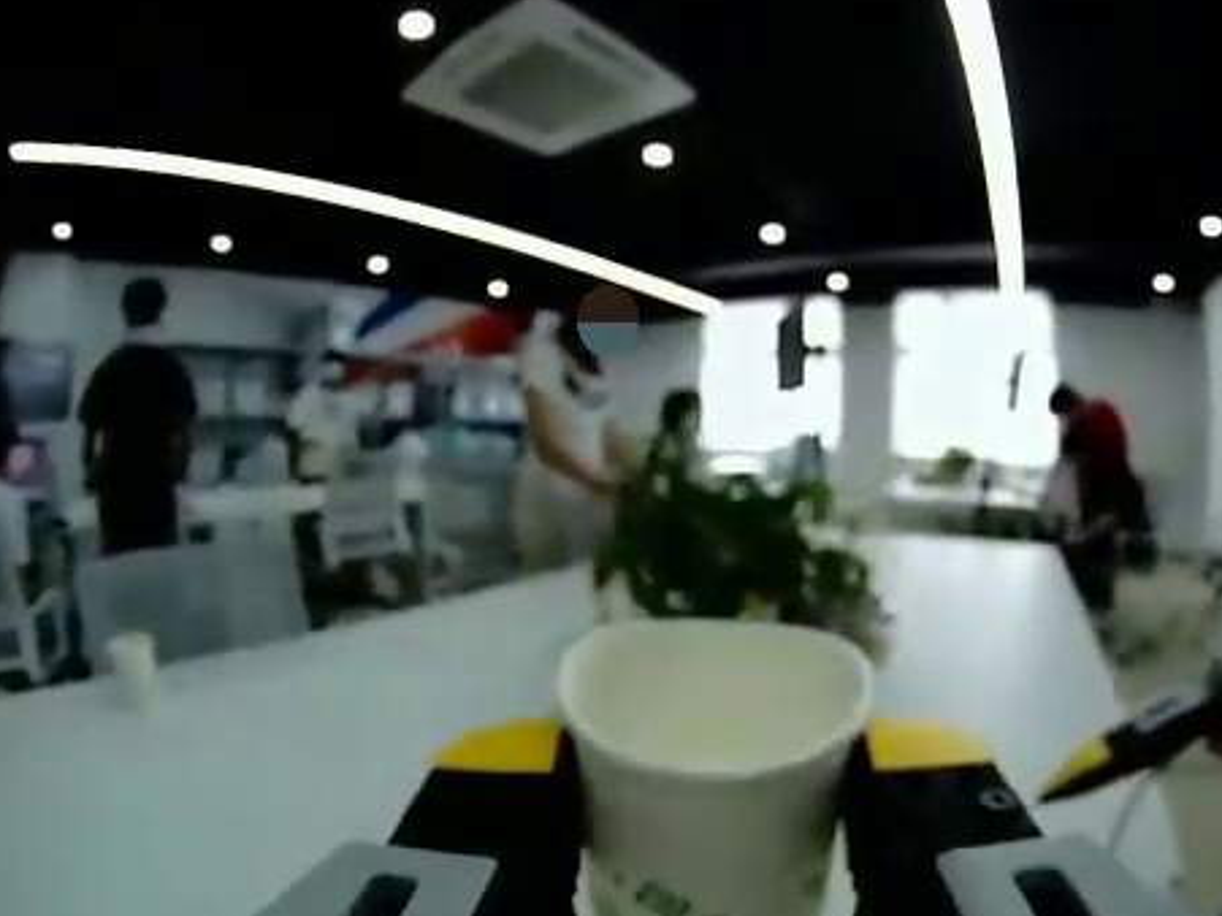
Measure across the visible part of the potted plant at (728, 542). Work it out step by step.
Real size ~ 38.7 cm
Edge pixels: (617, 523), (868, 567)
Apparent size = sqrt((868 - 617)**2 + (567 - 523)**2) = 255 px
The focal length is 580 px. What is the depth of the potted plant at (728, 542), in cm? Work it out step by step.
Distance = focal length * real size / apparent size = 580 * 38.7 / 255 = 88.0 cm
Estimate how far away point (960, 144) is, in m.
3.104
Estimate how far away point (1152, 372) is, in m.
4.303
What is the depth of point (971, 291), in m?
5.268
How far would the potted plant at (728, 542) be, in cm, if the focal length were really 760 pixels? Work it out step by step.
Distance = focal length * real size / apparent size = 760 * 38.7 / 255 = 115.3 cm
